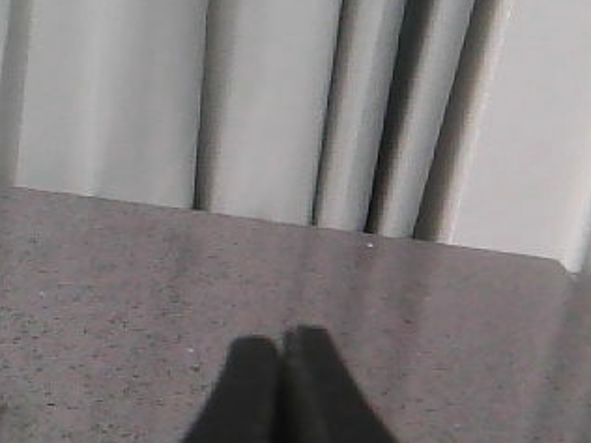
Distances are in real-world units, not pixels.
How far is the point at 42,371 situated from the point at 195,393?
0.093 meters

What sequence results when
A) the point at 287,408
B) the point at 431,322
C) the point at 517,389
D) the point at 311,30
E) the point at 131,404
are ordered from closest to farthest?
1. the point at 287,408
2. the point at 131,404
3. the point at 517,389
4. the point at 431,322
5. the point at 311,30

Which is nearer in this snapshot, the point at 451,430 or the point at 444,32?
the point at 451,430

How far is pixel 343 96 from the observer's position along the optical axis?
31.89 inches

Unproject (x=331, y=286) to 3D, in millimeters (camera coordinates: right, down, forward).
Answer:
(29, 52, 733)

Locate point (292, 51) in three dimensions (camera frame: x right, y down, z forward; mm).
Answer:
(-2, -148, 787)

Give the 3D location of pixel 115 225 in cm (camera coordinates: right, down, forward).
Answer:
(-15.1, 0.3, 76.8)

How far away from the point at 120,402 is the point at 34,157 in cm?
35.8

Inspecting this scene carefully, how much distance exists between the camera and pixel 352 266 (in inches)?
30.67

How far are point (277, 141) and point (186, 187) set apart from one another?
0.094 meters

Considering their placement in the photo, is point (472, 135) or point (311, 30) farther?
point (472, 135)

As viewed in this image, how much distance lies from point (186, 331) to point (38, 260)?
5.41 inches

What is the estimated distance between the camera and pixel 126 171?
0.815 m

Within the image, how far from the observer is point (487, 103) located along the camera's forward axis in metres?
0.816

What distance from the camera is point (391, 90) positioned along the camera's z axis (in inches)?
32.71

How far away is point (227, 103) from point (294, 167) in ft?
0.275

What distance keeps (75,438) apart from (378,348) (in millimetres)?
235

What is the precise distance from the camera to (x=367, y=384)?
610 mm

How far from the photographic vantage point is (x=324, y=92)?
2.631ft

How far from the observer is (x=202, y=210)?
0.851 metres

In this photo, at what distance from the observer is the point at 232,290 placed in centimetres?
69.9

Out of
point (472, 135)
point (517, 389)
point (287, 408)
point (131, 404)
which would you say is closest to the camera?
point (287, 408)

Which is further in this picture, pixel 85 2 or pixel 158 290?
pixel 85 2
